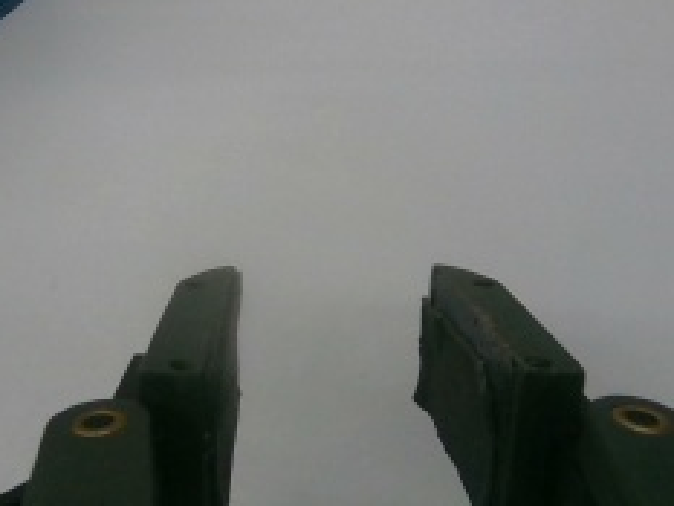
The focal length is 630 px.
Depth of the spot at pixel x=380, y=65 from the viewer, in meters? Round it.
Its depth is about 0.28 m.
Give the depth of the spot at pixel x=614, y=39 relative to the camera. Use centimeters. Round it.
Roughly 27 cm.
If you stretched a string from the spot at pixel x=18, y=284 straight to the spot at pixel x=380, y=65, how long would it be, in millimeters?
Somewhere around 173 mm.
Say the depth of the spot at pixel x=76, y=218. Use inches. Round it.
Close to 9 in.
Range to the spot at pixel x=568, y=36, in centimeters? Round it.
Roughly 28 cm.
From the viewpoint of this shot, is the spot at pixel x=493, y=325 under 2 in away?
No.
